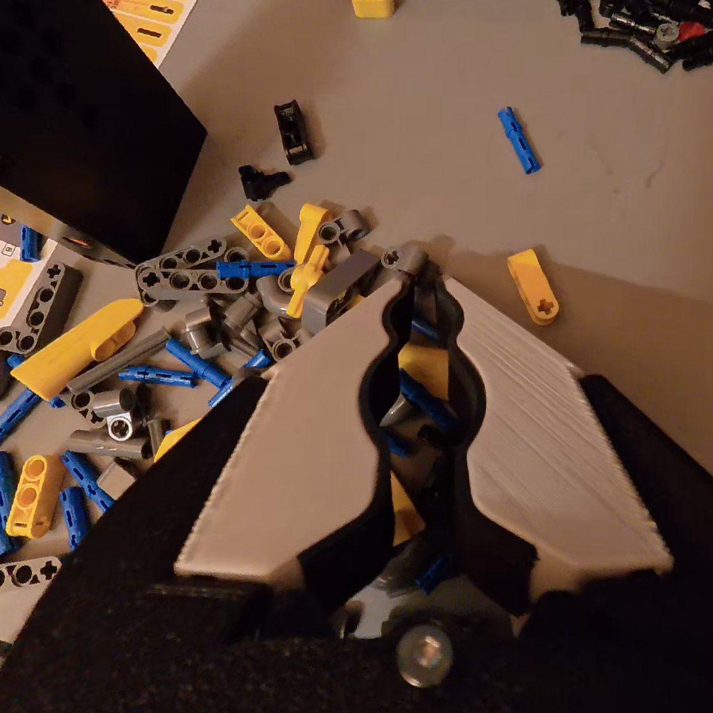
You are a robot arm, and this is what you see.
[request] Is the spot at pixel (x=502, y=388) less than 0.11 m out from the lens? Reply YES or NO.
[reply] YES
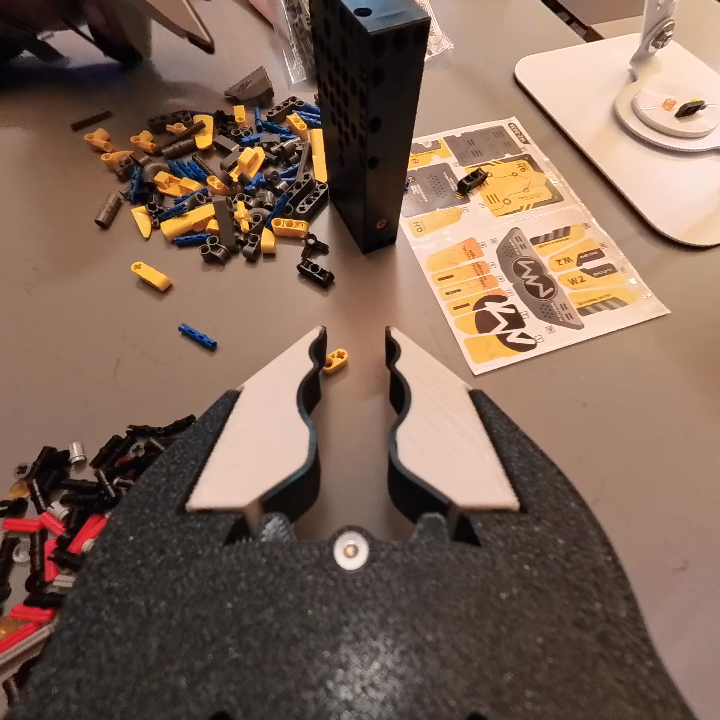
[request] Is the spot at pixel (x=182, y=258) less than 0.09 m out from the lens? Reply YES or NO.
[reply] NO
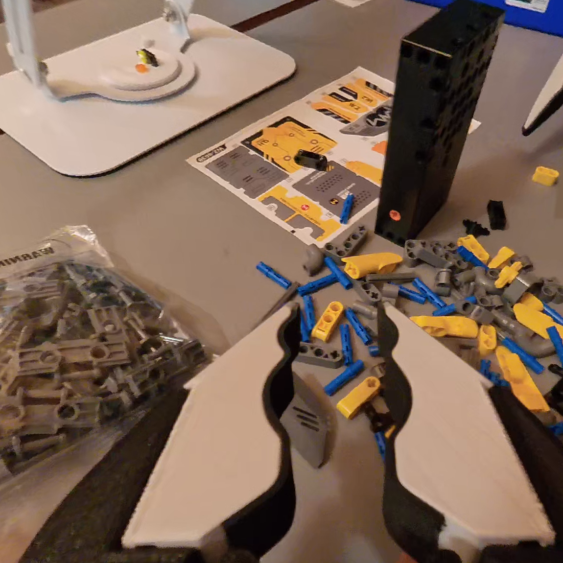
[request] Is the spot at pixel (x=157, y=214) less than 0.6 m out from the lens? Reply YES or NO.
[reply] YES
